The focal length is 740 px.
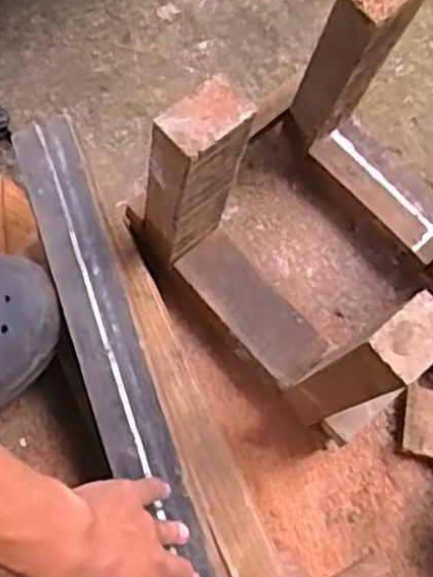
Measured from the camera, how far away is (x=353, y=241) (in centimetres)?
74.0

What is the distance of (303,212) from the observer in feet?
2.437

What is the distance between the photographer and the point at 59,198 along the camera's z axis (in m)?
0.612

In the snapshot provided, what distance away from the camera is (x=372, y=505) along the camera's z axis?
2.231ft

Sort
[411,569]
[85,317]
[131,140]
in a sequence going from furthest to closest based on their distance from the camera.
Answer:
[131,140] → [411,569] → [85,317]

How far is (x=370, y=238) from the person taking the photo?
733 mm

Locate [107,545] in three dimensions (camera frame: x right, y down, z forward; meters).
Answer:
(-0.063, 0.147, 0.427)

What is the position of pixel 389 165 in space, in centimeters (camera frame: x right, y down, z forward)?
(16.3, -11.7, 71.9)

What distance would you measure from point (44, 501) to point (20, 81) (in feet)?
1.621

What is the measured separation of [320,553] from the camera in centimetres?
66.5

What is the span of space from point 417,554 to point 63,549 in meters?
0.390

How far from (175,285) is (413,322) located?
268 mm

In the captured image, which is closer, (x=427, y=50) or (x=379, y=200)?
(x=379, y=200)

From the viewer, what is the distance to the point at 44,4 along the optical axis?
2.513ft

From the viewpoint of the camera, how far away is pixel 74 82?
74.5 cm

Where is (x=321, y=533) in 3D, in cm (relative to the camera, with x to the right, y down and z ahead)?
(9.0, 21.3, 66.9)

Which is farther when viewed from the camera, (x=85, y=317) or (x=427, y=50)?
(x=427, y=50)

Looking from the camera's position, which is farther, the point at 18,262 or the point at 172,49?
the point at 172,49

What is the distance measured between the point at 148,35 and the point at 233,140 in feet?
1.081

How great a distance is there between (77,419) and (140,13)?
434 millimetres

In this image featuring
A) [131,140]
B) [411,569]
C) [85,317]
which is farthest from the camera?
[131,140]

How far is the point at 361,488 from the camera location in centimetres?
68.7

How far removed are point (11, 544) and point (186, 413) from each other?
0.926 ft
